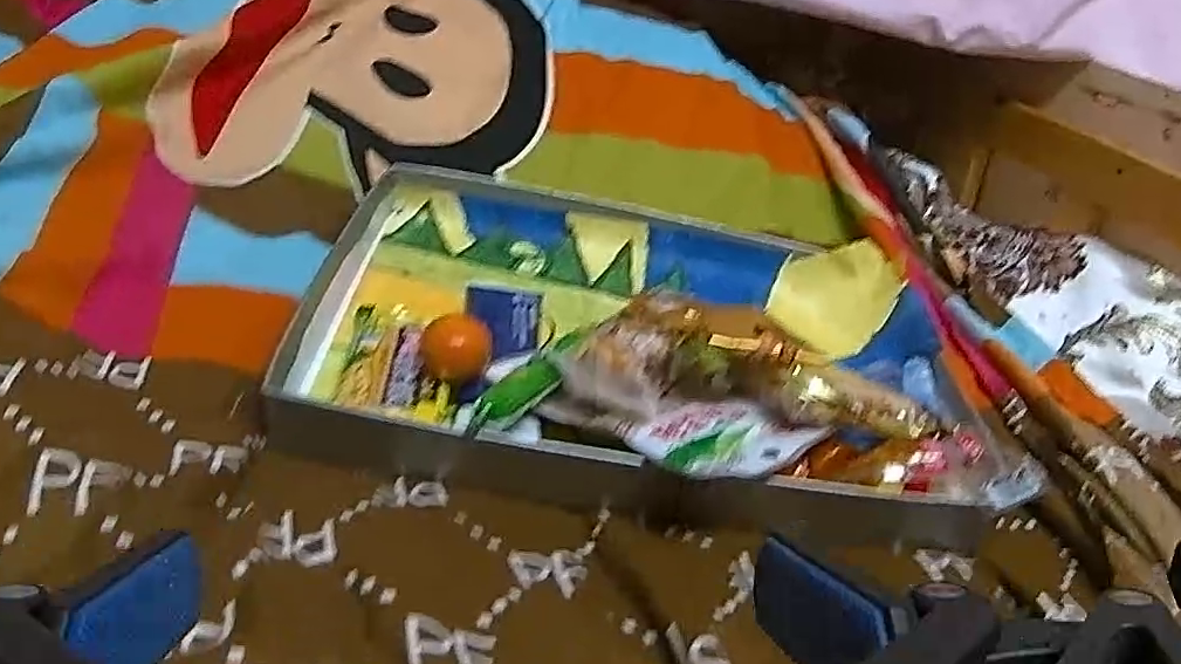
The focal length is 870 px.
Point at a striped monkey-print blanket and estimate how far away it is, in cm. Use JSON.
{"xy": [354, 66], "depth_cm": 62.1}
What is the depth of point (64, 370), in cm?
33.8
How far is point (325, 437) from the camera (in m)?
0.370
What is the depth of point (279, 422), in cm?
36.8
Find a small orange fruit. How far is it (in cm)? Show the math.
Pixel: (455, 346)
Edge pixels: (418, 348), (492, 348)
Span in pixels = 492 - 418 = 74 px
Physical span ≈ 3.5 cm
Depth = focal length × physical span / span in pixels = 870 × 3.5 / 74 = 41.1 cm
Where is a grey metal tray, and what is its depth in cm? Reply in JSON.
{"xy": [450, 444], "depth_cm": 36.6}
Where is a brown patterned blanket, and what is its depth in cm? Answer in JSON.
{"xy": [2, 453], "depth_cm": 27.2}
